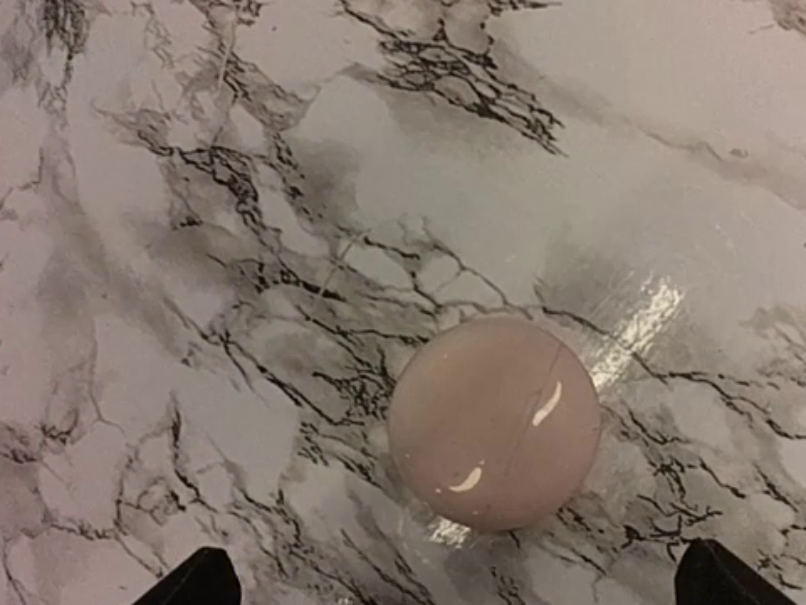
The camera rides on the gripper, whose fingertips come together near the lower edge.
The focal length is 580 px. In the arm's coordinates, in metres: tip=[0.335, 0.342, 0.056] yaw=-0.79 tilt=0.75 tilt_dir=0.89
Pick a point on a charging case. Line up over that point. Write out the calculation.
Charging case: pixel (494, 424)
Spot straight below the gripper: (478, 548)
Gap right in the image ~ 0.006 m
Gap up in the image ~ 0.030 m
Image right, in the arm's axes = (cos(yaw), sin(yaw)) = (cos(-0.79), sin(-0.79)) = (0.704, -0.710)
Image up, in the arm's axes = (-sin(yaw), cos(yaw)) = (0.710, 0.704)
Move = gap right * image right + gap up * image up = 0.006 * (0.704, -0.710) + 0.030 * (0.710, 0.704) = (0.026, 0.017) m
New position = tip + move = (0.335, 0.342) + (0.026, 0.017) = (0.361, 0.359) m
Length of the move = sqrt(0.026**2 + 0.017**2) = 0.031 m
Lined up before the move (within 0.02 m)? 0.031 >= 0.02, so no
